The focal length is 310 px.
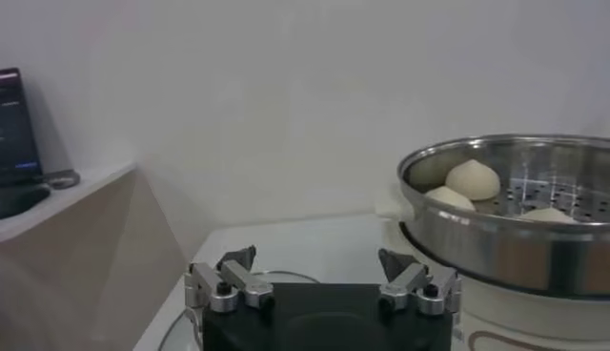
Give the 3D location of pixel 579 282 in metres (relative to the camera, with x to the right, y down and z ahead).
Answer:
(0.225, 0.087, 0.256)

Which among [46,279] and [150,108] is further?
[46,279]

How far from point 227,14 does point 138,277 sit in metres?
0.754

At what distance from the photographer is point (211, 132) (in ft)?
2.472

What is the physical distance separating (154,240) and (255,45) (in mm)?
587

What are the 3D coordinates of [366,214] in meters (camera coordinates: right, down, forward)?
(0.148, 0.092, 0.773)

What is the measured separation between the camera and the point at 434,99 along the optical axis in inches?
27.31

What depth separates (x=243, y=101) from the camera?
72.5 cm

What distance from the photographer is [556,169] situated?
0.447 meters

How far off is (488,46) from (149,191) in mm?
862

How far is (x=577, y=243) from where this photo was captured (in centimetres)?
24.5

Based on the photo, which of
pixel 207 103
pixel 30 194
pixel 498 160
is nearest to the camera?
pixel 498 160

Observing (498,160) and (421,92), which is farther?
(421,92)

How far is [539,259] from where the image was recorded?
0.262m

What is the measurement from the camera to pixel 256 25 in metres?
0.669

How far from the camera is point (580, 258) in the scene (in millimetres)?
248

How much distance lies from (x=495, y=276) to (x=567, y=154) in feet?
0.878

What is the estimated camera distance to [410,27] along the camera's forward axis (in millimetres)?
647

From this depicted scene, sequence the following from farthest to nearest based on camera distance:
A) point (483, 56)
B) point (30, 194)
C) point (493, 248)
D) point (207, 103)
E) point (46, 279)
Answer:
point (46, 279) → point (207, 103) → point (483, 56) → point (30, 194) → point (493, 248)

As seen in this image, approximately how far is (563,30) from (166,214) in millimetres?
992

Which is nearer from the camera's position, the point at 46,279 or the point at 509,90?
the point at 509,90

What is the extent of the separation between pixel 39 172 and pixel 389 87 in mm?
853

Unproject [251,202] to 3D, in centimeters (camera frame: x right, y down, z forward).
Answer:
(-14.2, 6.6, 80.6)
